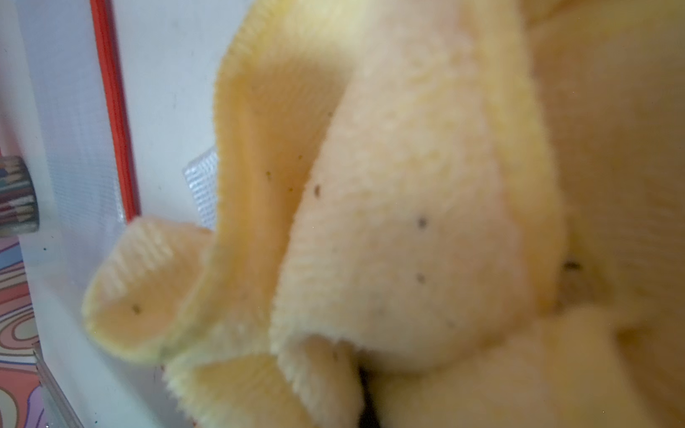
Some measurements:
Input: So how far away from us is the spot at pixel (8,207) in this picture?
[1] 182mm
[2] 310mm
Output: [2]
Input: Where along the depth axis is the spot at pixel (84,57), counting from the camera?
[1] 98mm
[2] 621mm
[3] 335mm
[4] 181mm
Output: [4]
Input: Quick one: depth of the spot at pixel (561,150)?
[1] 62mm
[2] 38mm
Output: [1]
Input: How far is the spot at pixel (135,60) from me, looking through this camera?
[1] 148mm
[2] 283mm
Output: [1]
Input: Say the depth of the spot at pixel (552,127).
[1] 93mm
[2] 61mm
[3] 40mm
[4] 27mm
Output: [2]
Input: Which is closer: the spot at pixel (48,300), the spot at pixel (134,42)?
[1] the spot at pixel (134,42)
[2] the spot at pixel (48,300)
Output: [1]
